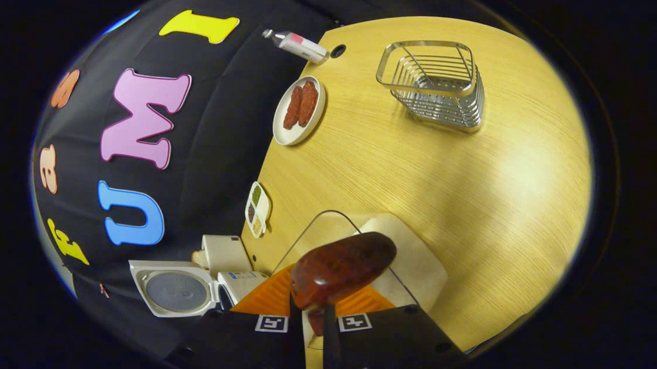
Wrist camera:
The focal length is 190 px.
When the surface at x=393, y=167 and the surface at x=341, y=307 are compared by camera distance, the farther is the surface at x=393, y=167.
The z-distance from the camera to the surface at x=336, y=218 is 0.321 meters.
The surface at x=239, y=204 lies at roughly 0.678 meters from the camera.
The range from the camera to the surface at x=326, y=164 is 0.360 meters.
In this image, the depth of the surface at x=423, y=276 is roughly 0.183 meters.
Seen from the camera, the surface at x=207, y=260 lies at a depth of 0.448 meters.
